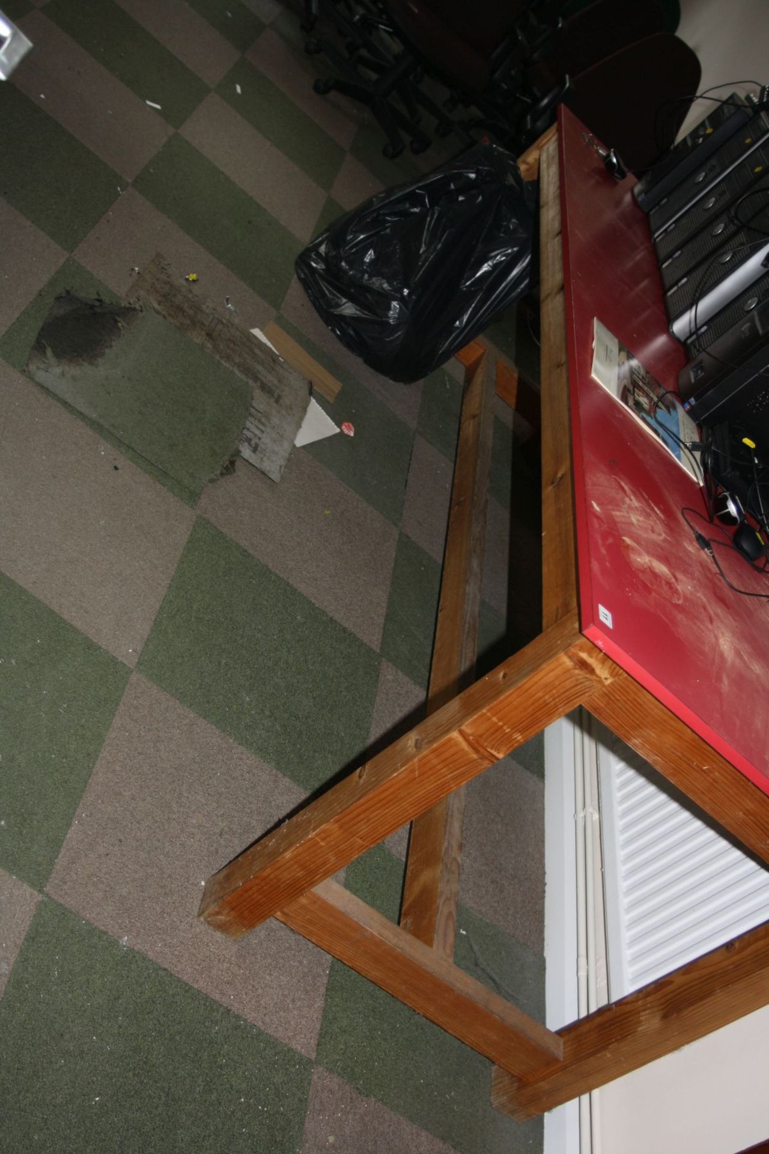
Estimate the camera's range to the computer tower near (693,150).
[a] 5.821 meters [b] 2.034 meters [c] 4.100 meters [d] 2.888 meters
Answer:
b
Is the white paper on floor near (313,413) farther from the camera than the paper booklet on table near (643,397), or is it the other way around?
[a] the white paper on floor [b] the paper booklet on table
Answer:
a
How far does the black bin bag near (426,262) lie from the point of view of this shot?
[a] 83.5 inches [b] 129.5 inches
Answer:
a
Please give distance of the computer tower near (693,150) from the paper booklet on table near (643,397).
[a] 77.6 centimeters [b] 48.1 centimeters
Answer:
a
